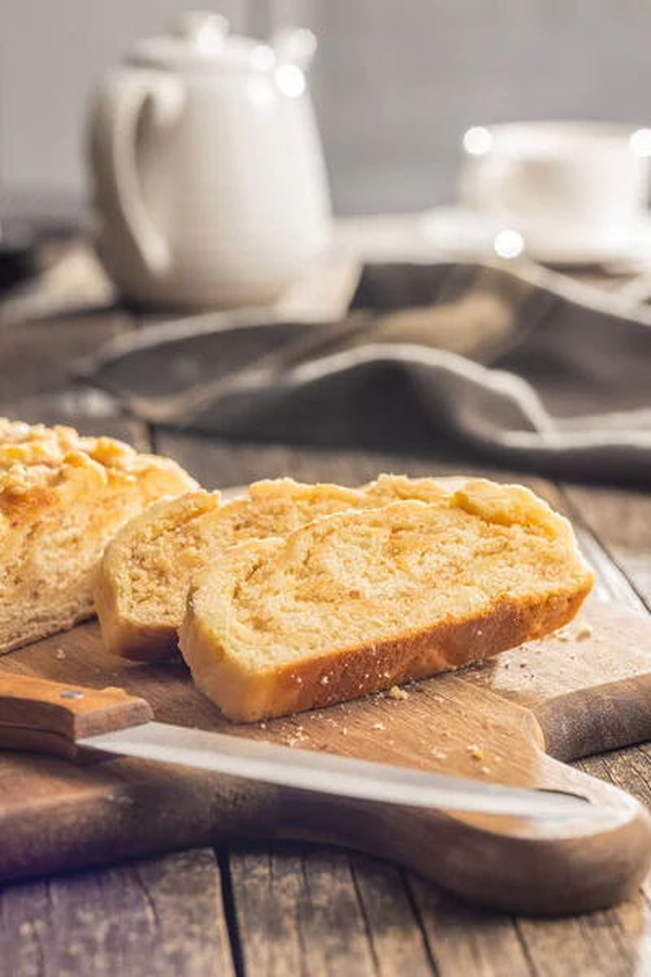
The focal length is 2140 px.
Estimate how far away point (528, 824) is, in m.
0.65
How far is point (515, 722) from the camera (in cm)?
69.9
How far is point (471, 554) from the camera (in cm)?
73.9
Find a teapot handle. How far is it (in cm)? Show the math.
Location: (124, 153)
Opposite edges: (129, 72), (153, 276)
Span in pixels = √((153 - 129)² + (276 - 72)²) = 205 px
Actual span ≈ 10.4 cm
Distance from the camera = focal length · actual span / span in pixels = 2140 · 10.4 / 205 = 108.6 cm
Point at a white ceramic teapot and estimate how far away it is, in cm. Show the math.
Location: (207, 168)
Opposite edges: (200, 305), (214, 15)
Span in pixels = √((214 - 200)² + (305 - 15)²) = 290 px
Actual span ≈ 15.1 cm
Distance from the camera = focal length · actual span / span in pixels = 2140 · 15.1 / 290 = 111.4 cm
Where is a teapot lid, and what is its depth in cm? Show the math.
Location: (200, 46)
Opposite edges: (134, 44), (272, 51)
Span in pixels = √((272 - 134)² + (51 - 44)²) = 138 px
Actual span ≈ 7.3 cm
Distance from the camera = focal length · actual span / span in pixels = 2140 · 7.3 / 138 = 113.2 cm
